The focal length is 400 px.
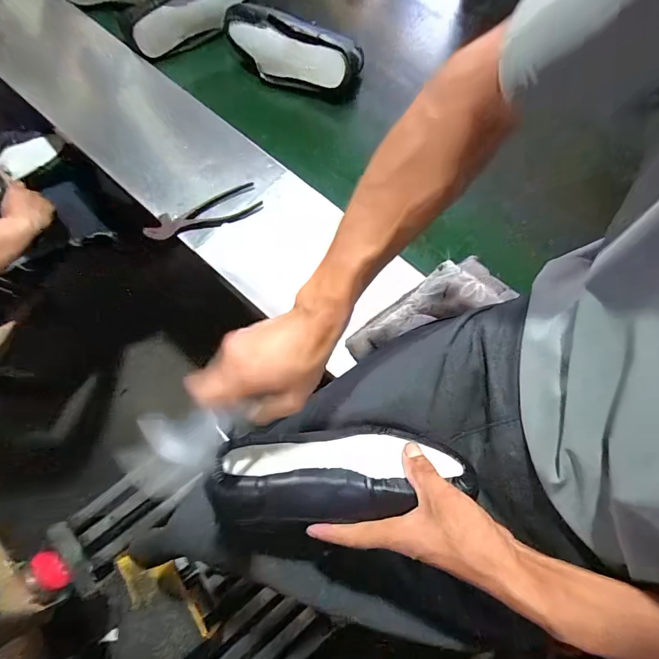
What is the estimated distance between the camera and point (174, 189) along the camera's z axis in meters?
0.692

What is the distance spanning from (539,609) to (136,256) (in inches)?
40.94

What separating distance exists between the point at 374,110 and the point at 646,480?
35.01 inches

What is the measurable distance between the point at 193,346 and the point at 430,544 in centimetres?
104.2

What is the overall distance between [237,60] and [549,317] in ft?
2.699

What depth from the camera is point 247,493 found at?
37.8cm

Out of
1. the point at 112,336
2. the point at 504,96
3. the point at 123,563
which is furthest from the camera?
the point at 112,336

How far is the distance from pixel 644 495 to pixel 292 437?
300 millimetres

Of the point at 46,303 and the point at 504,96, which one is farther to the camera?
the point at 46,303

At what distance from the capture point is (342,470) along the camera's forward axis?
373 mm

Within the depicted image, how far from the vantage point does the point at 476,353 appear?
408 millimetres

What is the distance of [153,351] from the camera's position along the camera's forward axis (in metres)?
1.182

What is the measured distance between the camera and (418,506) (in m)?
0.348

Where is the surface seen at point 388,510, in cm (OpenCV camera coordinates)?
(5.5, 16.6, 35.8)

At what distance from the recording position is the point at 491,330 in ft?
1.339

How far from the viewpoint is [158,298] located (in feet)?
3.642

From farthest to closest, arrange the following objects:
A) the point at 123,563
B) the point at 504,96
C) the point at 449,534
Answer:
the point at 123,563, the point at 449,534, the point at 504,96

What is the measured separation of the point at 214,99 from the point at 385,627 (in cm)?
97.0

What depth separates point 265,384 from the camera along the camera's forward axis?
1.117ft

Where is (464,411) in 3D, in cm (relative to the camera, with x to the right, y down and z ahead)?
(13.8, 8.5, 40.2)

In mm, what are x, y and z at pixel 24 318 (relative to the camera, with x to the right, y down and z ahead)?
(-727, -25, 958)

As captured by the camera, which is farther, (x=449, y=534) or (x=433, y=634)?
(x=433, y=634)

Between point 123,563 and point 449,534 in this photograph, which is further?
point 123,563
